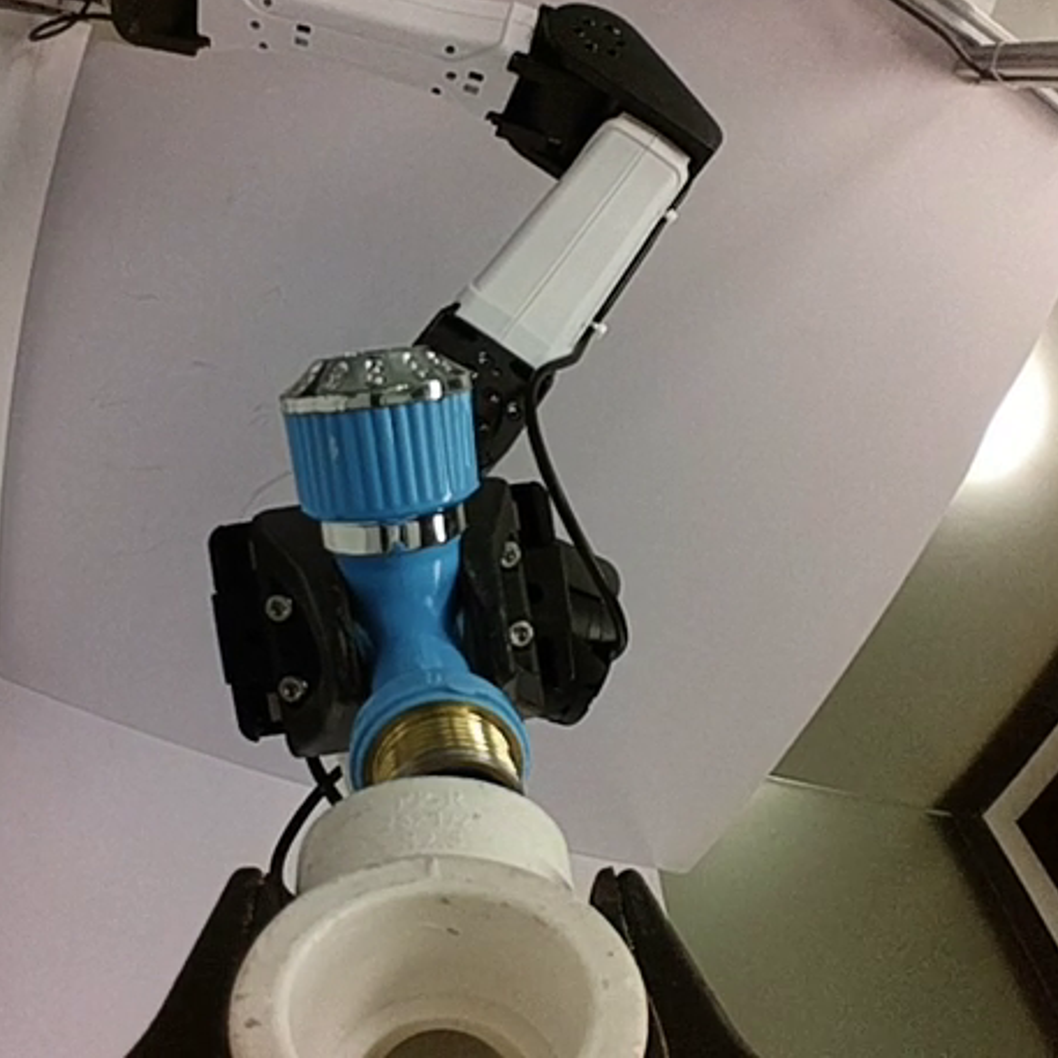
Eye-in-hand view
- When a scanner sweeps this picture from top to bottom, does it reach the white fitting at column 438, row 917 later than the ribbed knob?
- Yes.
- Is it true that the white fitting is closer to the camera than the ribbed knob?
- Yes.
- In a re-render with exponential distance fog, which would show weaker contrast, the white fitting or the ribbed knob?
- The ribbed knob.
